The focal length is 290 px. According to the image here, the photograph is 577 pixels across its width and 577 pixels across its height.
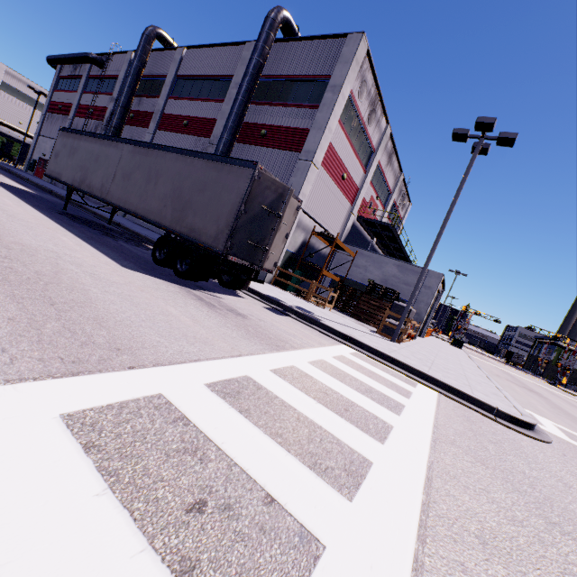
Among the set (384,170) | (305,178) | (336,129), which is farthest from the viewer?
(384,170)

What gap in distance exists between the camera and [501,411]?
24.5 ft

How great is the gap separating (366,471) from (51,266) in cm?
602

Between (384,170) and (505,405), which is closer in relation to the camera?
(505,405)

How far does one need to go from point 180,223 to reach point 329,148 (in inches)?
478

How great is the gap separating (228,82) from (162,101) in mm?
6903

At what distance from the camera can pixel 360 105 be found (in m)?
18.8

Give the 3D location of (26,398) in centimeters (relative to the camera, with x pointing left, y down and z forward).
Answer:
(190, 80, 209)

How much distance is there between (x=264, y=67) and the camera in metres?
19.5

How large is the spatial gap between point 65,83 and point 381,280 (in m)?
44.0

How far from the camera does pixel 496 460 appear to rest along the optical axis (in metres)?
4.64

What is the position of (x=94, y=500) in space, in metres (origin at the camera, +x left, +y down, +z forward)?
(1.07, 1.17, 1.59)

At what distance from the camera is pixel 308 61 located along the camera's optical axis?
17734 millimetres

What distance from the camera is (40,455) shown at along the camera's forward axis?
1722 millimetres

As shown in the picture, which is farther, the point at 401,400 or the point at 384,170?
the point at 384,170

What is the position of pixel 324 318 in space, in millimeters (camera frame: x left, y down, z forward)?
(-1416, 1201, 11469)

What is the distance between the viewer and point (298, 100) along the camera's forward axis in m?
17.9

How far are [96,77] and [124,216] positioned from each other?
1895cm

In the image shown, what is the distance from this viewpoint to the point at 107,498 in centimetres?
164

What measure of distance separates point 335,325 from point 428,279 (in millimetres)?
12175

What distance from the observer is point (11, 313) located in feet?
10.3

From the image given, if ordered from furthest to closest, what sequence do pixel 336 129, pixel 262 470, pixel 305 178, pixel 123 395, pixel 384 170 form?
pixel 384 170, pixel 336 129, pixel 305 178, pixel 123 395, pixel 262 470

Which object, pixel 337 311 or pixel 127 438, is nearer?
pixel 127 438
